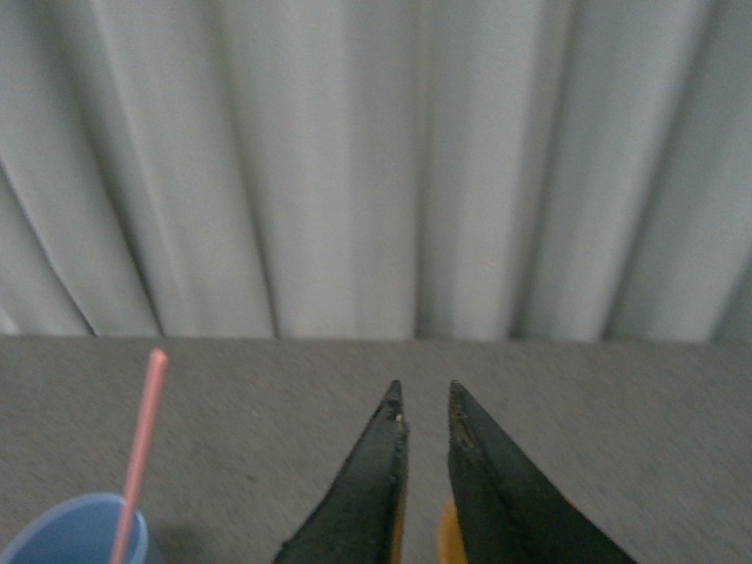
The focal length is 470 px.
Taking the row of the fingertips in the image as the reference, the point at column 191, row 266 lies above it.
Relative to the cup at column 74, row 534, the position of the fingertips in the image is higher.
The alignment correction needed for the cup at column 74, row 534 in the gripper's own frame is 19 cm left and 20 cm down.
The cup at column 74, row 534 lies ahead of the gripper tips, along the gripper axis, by 9 cm.
